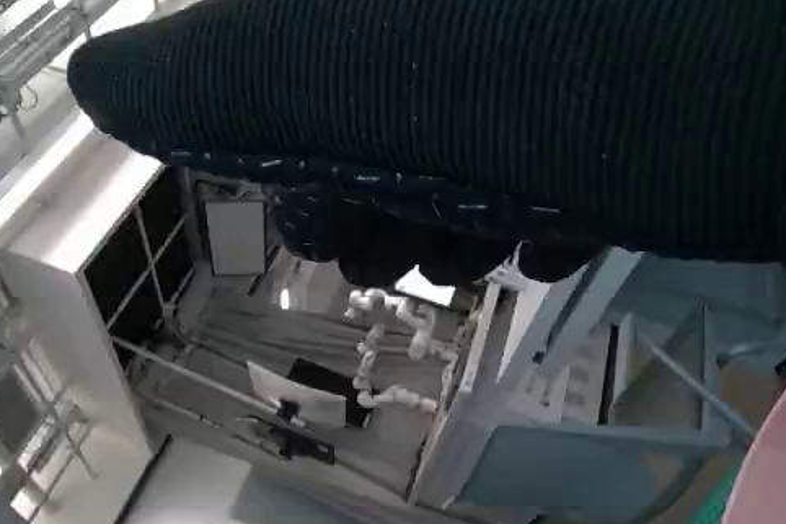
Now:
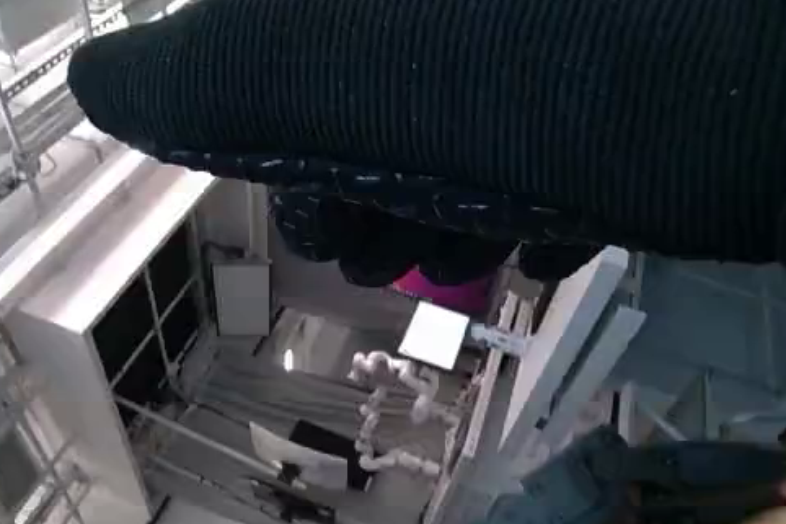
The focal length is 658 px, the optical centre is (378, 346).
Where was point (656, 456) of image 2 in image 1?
moved
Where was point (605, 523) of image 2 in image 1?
moved
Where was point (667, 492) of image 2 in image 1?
moved
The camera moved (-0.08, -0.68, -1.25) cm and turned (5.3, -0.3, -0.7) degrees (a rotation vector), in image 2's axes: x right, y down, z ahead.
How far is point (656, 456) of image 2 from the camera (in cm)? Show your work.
Same point in image 1: it moved, so can't triangulate
Depth ≈ 20.3 cm
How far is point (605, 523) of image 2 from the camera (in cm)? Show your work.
Same point in image 1: it moved, so can't triangulate
Depth ≈ 19.4 cm
